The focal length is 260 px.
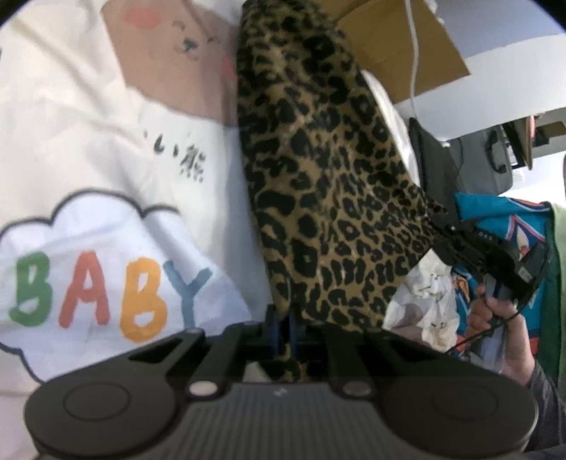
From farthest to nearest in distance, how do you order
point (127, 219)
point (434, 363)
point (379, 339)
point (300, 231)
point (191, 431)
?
point (300, 231) → point (127, 219) → point (379, 339) → point (434, 363) → point (191, 431)

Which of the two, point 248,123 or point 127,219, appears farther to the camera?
point 248,123

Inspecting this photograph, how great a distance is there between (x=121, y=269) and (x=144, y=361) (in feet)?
0.183

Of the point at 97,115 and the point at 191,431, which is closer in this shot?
the point at 191,431

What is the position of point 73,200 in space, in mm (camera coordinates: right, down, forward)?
(-99, -21, 92)

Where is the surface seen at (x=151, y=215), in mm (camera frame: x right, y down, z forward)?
(-69, -16, 125)

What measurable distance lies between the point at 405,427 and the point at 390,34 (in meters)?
0.671

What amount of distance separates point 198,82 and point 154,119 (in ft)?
0.174

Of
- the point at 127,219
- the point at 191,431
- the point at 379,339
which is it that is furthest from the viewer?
the point at 127,219

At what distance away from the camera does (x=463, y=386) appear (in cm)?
5.1

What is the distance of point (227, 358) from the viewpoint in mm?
75

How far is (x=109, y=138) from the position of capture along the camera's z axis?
4.26 inches

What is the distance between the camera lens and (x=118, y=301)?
10.7 cm

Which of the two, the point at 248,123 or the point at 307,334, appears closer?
the point at 307,334

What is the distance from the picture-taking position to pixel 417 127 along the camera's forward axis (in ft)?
1.769

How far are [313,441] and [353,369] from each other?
0.030 m

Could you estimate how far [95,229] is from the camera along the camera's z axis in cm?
10.2

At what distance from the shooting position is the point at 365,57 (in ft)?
1.616

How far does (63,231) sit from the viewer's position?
8.8cm

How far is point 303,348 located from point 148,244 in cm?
9.1

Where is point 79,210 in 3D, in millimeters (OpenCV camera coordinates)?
(-96, -16, 95)

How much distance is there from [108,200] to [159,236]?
3.4 centimetres

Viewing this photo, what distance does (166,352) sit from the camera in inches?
3.21
